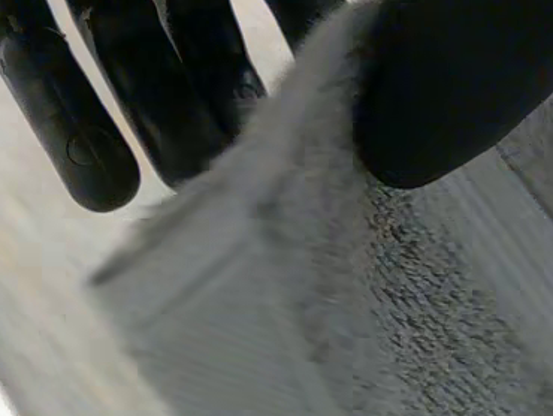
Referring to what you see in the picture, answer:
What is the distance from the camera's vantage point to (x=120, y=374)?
0.550 m

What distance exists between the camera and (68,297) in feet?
1.841

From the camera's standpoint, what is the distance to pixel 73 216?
1.879ft

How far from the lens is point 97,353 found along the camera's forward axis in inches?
21.75

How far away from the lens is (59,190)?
57.7 cm

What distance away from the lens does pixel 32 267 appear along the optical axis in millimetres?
567

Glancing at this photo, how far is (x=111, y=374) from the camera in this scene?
21.62 inches

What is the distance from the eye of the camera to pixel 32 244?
1.870 ft

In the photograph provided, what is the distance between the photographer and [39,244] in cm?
57.0
